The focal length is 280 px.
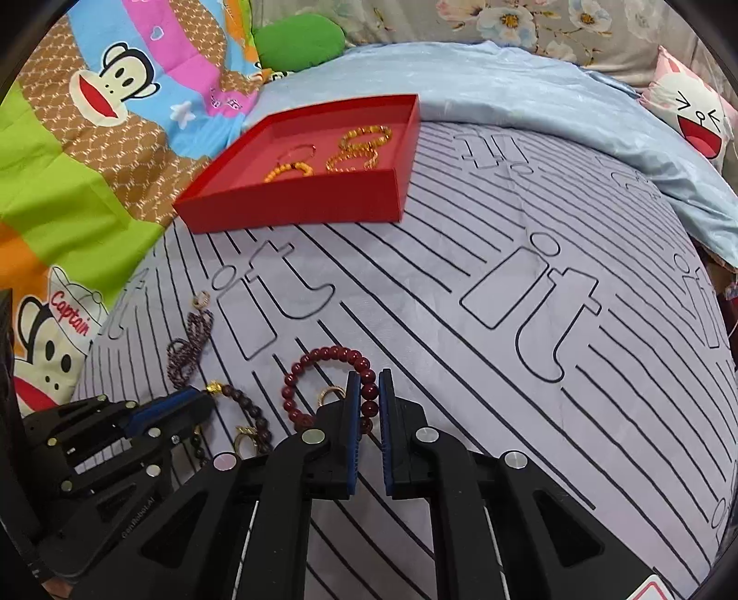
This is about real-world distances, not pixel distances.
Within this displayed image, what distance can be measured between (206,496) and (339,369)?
0.373 feet

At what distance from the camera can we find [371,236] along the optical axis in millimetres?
217

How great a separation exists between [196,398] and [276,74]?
0.99 metres

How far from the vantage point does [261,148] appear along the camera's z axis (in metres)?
0.36

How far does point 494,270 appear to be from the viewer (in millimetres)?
181

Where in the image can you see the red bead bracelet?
(322, 357)

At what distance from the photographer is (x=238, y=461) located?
0.07m

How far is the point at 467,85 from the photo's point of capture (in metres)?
0.35

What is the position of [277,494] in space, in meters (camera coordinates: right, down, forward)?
(-0.022, 0.044, 0.056)

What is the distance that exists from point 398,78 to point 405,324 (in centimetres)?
50.9

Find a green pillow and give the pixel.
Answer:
[300, 44]

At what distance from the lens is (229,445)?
146mm

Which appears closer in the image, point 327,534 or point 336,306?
point 327,534

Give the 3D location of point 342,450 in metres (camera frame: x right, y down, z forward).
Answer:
(-0.008, 0.041, 0.076)

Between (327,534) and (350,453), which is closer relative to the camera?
(350,453)

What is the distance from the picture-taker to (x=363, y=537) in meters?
0.11

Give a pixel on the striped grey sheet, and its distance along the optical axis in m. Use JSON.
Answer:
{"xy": [507, 276], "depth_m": 0.176}

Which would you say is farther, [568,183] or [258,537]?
[568,183]

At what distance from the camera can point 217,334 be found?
0.635 ft

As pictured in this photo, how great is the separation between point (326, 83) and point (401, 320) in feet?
1.87
